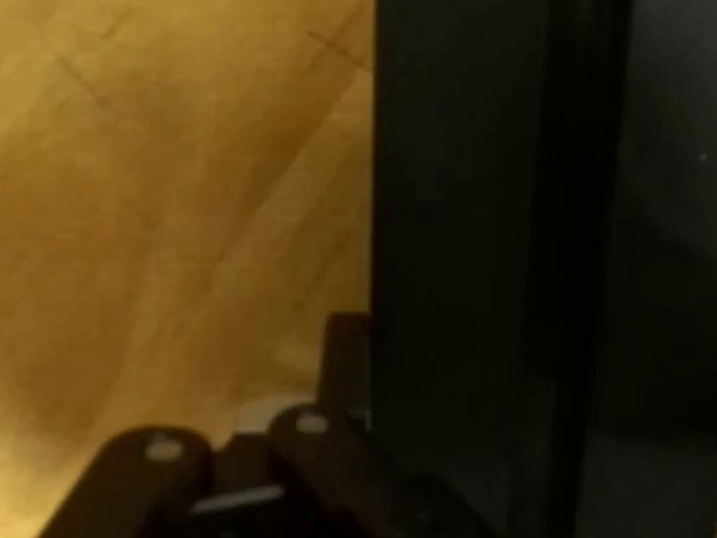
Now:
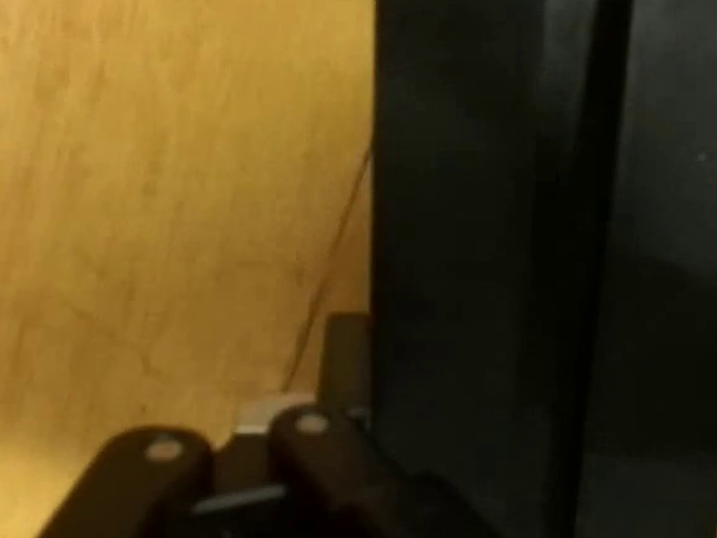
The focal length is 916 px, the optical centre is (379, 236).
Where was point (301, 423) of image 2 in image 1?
on the gripper
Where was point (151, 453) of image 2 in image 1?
on the gripper
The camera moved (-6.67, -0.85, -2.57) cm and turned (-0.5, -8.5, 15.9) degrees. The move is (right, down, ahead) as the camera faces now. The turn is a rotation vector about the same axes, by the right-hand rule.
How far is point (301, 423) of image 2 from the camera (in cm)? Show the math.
Same point in image 1: it moves with the camera, so can't triangulate
Estimated depth ~ 12.0 cm
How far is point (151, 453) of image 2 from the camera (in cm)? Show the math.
Same point in image 1: it moves with the camera, so can't triangulate
Estimated depth ~ 11.2 cm
